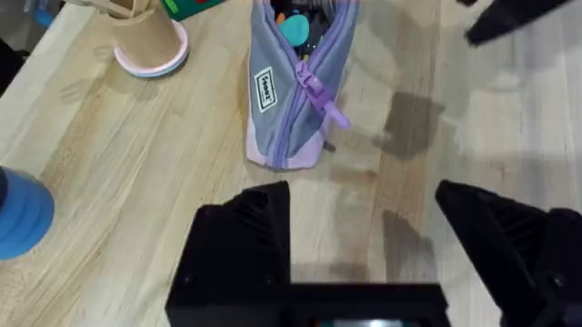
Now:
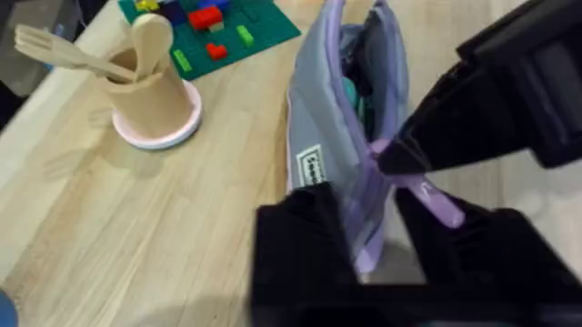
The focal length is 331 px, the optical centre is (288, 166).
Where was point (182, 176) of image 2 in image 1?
[173, 99]
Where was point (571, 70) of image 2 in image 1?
out of view
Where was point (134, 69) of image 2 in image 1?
[130, 8]
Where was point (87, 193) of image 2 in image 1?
[98, 112]
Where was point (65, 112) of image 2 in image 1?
[74, 48]
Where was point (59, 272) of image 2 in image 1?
[81, 170]
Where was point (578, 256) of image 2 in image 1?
[482, 156]
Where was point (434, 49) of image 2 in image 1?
out of view
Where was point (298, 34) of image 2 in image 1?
out of view
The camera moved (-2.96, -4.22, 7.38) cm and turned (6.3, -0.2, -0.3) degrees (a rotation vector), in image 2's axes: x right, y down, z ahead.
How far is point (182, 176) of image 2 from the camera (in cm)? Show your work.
Match in image 1: (173, 99)
Lens distortion: small
With the camera's turn undone = (173, 99) rotated by (-6.3, 0.2, 0.3) degrees = (176, 136)
Disparity in y = 136 - 176 = -40 px
Pixels from centre = 136 - 166 = -30 px
Depth = (focal length × move down - pixels from centre × move ahead) / disparity = (331 × (-4.22) - (-30) × 7.38) / (-40) = (-1396.82 - (-221.4)) / (-40) = -1175.42 / (-40) = 29.4 cm
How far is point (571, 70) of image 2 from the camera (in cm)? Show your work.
Match in image 1: out of view, so can't triangulate
Estimated depth ≈ 7.9 cm
